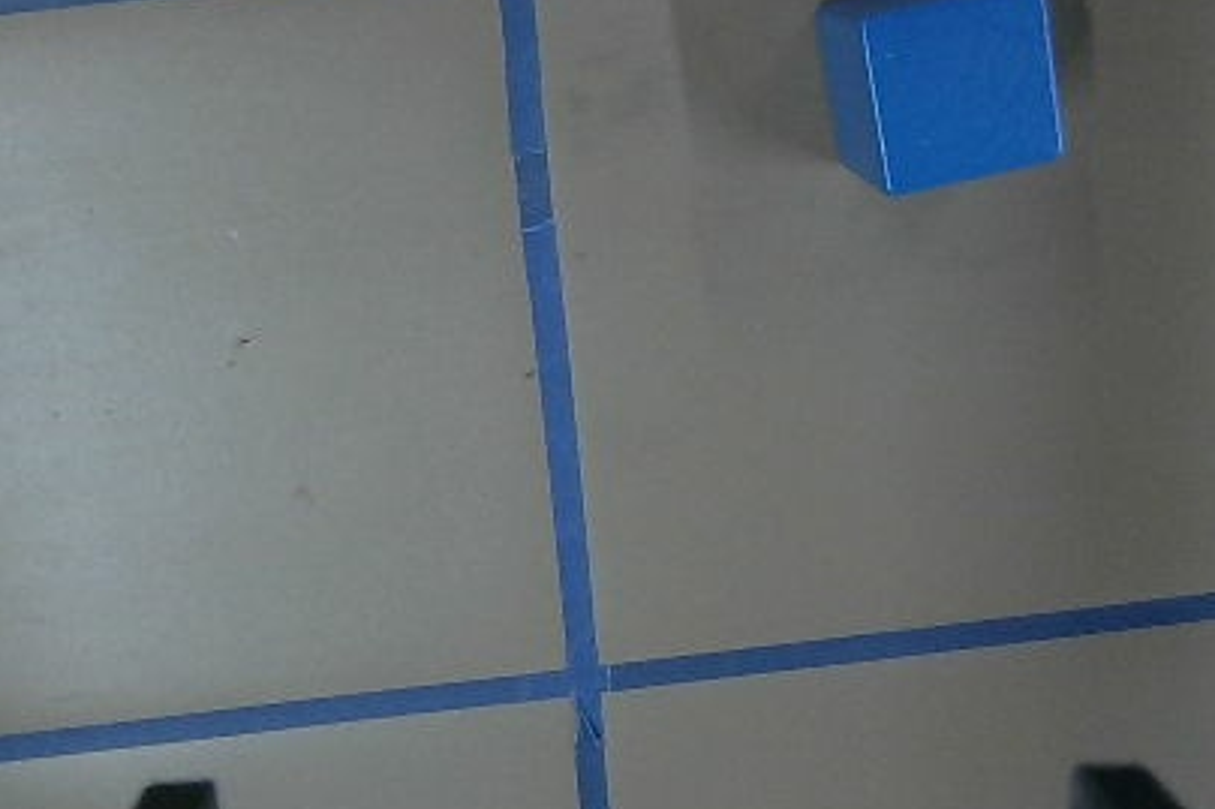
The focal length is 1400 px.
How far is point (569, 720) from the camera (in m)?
0.47
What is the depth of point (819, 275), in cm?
43.0
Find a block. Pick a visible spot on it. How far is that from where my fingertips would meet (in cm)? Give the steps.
Where the fingertips would meet: at (635, 804), depth: about 16.0 cm
Block: at (942, 91), depth: about 36.6 cm
Forward = object depth - fingertip depth = 36.6 - 16.0 = 20.6 cm
Right of the fingertips: about 9.6 cm
Down from the fingertips: about -11.2 cm
Straight-line distance = sqrt(forward^2 + right^2 + down^2) = sqrt(20.6^2 + 9.6^2 + (-11.2)^2) = 25.3 cm
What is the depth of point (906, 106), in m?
0.37
